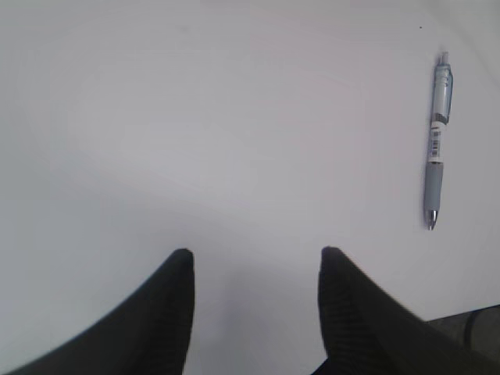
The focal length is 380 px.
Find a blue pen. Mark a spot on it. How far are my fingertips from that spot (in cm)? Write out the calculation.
Where the fingertips would meet: pixel (257, 276), depth ≈ 12.0 cm
Blue pen: pixel (437, 149), depth ≈ 31.3 cm
Ahead = object depth − fingertip depth = 31.3 − 12.0 = 19.3 cm
Right of the fingertips ≈ 14.9 cm
Down from the fingertips ≈ -5.2 cm
Straight-line distance = √(ahead² + right² + down²) = √(19.3² + 14.9² + (-5.2)²) = 24.9 cm
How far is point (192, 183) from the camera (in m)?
0.293
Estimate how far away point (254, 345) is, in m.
0.291
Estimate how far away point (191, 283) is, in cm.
11.6
